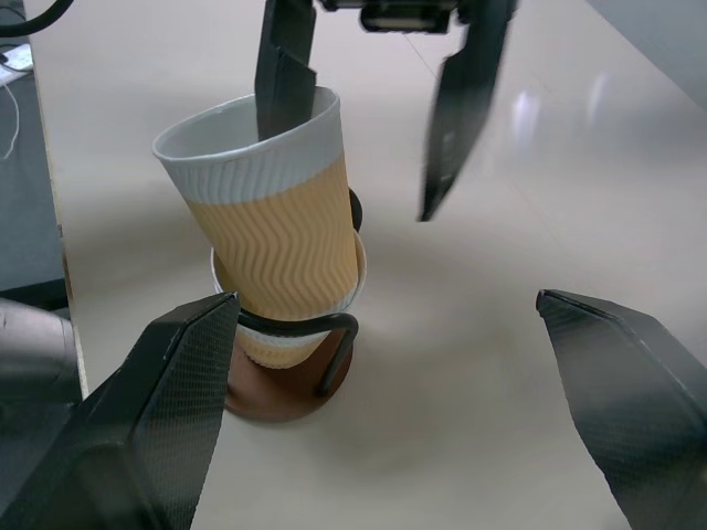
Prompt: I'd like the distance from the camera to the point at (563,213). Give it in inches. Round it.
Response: It's about 17 inches away.

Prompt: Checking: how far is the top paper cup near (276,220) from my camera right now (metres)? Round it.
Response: It's about 0.16 metres away.

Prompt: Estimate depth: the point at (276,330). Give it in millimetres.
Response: It's roughly 182 millimetres from the lens.

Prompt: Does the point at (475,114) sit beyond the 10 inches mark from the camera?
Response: No.

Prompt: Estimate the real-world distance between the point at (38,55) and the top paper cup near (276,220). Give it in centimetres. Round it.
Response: Roughly 39 centimetres.

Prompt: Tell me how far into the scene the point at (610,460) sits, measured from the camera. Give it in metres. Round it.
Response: I'd estimate 0.08 metres.

